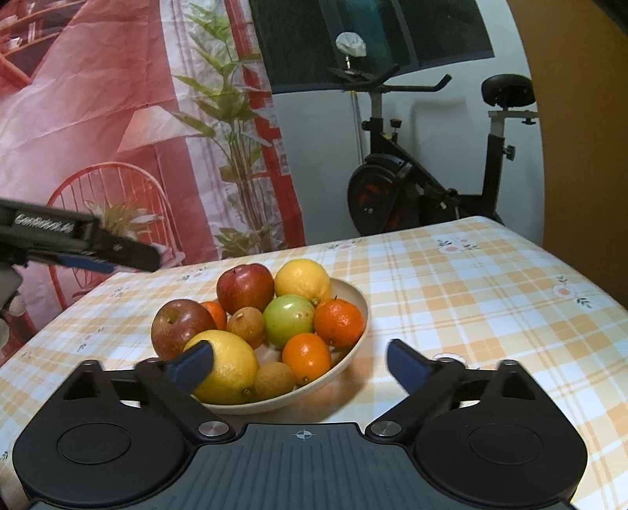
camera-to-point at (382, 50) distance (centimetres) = 134.4
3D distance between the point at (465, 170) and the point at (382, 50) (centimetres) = 94.8
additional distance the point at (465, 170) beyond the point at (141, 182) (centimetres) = 41.2
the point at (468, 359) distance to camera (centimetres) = 18.6
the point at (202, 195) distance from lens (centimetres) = 87.2
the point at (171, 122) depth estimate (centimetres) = 74.2
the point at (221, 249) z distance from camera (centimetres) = 95.2
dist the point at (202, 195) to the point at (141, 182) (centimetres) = 20.9
